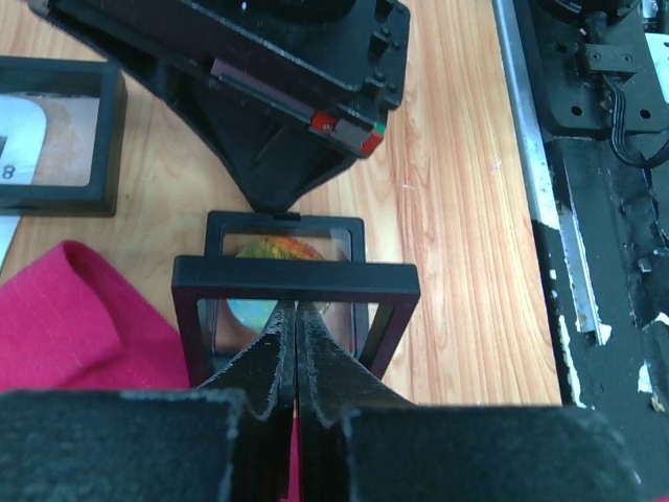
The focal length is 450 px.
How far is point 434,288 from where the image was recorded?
21.3 centimetres

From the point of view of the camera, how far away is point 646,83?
262 millimetres

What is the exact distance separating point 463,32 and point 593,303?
0.163 meters

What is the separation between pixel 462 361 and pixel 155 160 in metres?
0.168

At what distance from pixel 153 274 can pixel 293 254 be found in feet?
0.204

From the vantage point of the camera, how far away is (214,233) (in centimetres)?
19.3

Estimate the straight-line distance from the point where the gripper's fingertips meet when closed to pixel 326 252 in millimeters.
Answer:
57

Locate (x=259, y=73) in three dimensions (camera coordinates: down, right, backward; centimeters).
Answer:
(-4.3, -1.8, -10.8)

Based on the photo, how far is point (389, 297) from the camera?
13.2 cm

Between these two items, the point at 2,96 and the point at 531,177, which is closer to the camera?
the point at 2,96

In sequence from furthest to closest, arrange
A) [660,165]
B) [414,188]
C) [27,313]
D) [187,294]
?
[660,165] > [414,188] > [27,313] > [187,294]

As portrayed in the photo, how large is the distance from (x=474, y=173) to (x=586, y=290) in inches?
3.09

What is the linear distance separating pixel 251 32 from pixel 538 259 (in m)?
0.184

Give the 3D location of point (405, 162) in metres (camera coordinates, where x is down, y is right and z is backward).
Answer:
(-0.044, 0.035, -0.230)

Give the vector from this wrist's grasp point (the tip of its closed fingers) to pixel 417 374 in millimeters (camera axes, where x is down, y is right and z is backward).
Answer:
(35, 48, -51)

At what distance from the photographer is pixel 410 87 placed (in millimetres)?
245

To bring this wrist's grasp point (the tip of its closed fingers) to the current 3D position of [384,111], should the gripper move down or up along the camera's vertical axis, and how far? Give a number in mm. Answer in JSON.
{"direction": "up", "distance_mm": 58}

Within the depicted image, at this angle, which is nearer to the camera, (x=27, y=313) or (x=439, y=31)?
(x=27, y=313)

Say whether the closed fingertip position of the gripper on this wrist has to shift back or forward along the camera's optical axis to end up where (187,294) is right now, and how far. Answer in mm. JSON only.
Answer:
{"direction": "back", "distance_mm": 18}

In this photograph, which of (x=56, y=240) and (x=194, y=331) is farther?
(x=56, y=240)

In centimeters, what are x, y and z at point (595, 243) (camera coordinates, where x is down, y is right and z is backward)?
(-0.4, 13.1, -23.6)

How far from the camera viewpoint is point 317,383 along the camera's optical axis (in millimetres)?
81

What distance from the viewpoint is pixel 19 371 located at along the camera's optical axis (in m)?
0.157

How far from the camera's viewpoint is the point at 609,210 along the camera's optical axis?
0.802 feet

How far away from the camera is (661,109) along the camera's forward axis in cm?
26.0

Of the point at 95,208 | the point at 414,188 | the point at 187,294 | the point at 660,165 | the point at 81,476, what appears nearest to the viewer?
the point at 81,476

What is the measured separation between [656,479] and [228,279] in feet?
0.681
